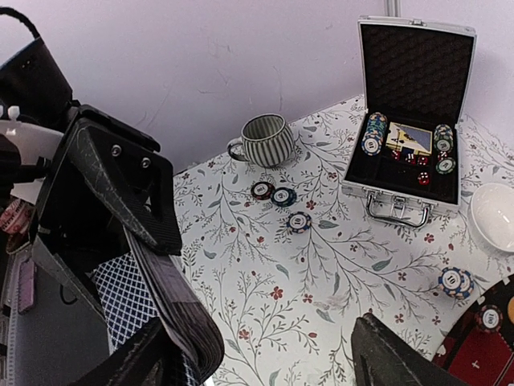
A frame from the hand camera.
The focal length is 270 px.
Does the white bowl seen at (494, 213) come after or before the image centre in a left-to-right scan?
After
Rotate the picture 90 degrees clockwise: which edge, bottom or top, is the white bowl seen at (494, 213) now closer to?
Bottom
